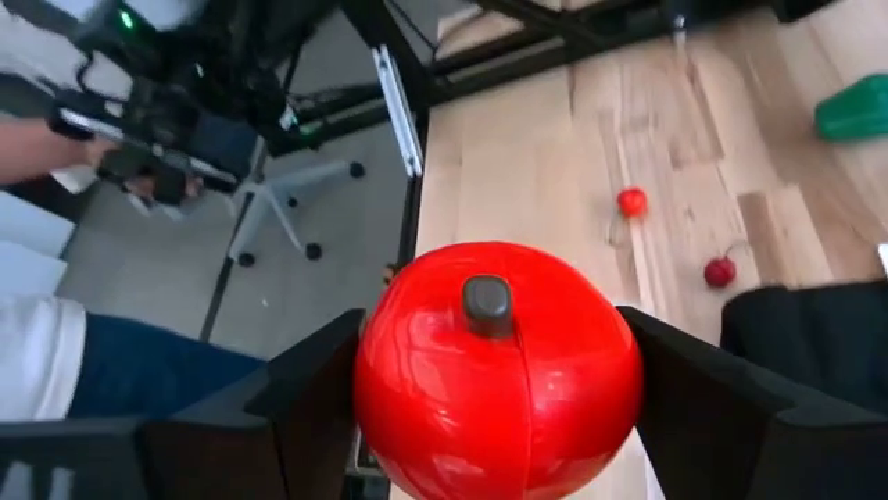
[request] How far forward must the end effector still travel before its fingertips draw even with the black cloth seen at (809, 332)?
[A] 161 mm
[B] 275 mm
[reply] [A] 161 mm
[request] Quick one: lateral offset from the jaws to the black cloth seen at (809, 332)?
[A] left 224 mm
[B] right 224 mm
[reply] [B] right 224 mm
[request] How far from the tips of my gripper is the large red toy fruit seen at (497, 365)?
[A] 18 mm
[B] 6 mm
[C] 33 mm
[D] 10 mm
[reply] [C] 33 mm
[request] Find how much the black cloth seen at (809, 332) is above or below the end effector axis, per the wrist camera.
[A] down 97 mm
[B] up 97 mm
[reply] [A] down 97 mm
